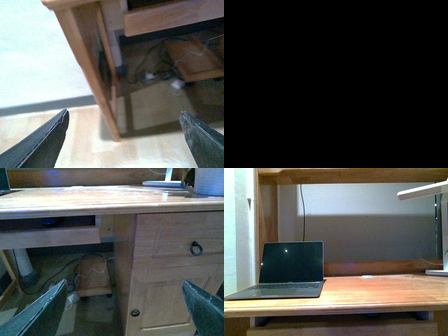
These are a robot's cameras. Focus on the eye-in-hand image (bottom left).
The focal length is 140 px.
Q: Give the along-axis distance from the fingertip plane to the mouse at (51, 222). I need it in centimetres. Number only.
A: 29.1
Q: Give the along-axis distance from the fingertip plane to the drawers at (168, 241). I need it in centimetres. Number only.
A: 31.7
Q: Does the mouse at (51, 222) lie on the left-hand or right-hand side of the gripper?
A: left
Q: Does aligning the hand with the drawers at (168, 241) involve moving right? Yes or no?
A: yes
